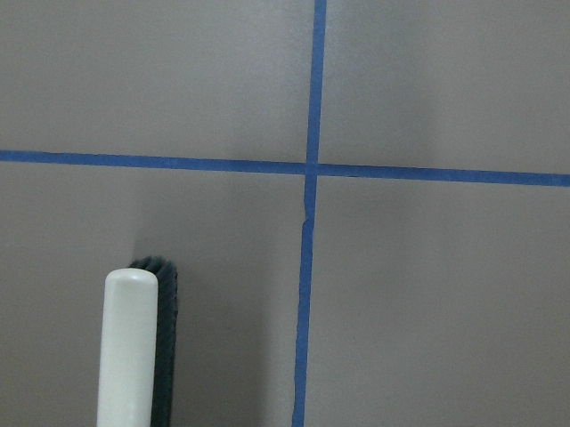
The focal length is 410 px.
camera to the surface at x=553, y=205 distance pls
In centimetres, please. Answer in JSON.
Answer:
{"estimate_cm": 33.8}
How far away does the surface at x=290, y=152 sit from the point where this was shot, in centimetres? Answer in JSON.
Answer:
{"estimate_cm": 35.2}
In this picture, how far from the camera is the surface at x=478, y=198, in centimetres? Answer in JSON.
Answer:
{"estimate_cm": 34.2}
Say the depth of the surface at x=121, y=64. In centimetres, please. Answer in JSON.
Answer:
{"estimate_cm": 36.3}
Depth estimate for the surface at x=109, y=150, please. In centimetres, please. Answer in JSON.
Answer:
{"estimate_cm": 36.1}
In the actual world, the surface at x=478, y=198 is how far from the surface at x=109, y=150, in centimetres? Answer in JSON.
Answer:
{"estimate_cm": 31.8}
